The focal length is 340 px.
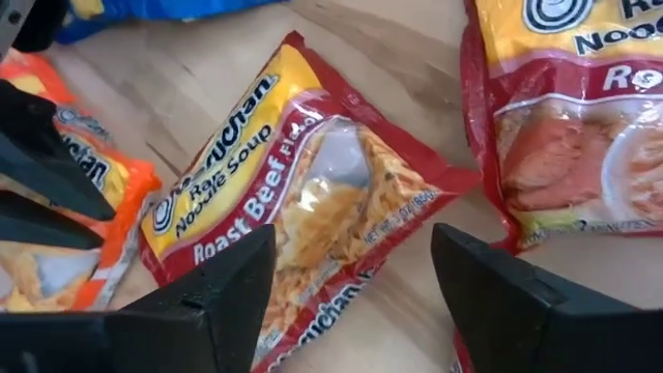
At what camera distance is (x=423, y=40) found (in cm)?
16.3

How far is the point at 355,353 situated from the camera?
154mm

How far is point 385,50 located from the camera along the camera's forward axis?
6.69 inches

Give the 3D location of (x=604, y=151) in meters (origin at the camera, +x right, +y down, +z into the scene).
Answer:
(0.085, -0.010, 0.103)

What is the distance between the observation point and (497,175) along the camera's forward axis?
0.125 metres

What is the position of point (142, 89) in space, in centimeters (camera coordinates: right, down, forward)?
(-12.9, -6.7, 23.3)

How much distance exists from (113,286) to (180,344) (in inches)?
7.76

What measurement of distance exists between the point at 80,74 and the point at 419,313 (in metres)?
0.299

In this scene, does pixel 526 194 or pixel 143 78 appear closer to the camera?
pixel 526 194

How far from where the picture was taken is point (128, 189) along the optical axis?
18.2 cm

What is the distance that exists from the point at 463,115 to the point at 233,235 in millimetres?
113

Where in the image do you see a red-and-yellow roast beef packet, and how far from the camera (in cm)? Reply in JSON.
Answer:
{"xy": [290, 197], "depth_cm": 13.3}

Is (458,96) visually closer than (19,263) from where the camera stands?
Yes

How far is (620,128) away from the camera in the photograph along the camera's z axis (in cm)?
10.2

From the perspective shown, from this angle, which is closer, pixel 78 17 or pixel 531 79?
pixel 531 79

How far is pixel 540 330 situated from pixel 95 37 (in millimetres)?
331

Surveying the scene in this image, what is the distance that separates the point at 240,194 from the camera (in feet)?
0.465

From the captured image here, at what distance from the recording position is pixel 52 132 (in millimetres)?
172
